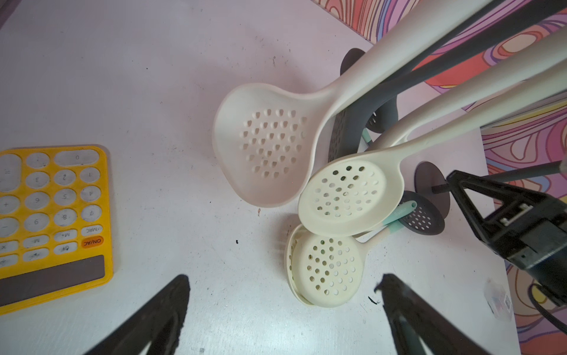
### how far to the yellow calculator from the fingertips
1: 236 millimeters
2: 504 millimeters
1

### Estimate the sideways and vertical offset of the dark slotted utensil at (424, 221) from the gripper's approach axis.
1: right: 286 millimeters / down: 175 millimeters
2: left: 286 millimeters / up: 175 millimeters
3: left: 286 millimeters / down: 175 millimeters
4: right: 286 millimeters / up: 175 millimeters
1

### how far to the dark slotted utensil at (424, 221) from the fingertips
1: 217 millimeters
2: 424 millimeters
2

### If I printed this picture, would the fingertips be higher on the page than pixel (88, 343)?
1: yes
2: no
1

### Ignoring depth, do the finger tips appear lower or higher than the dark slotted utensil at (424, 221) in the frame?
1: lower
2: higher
1

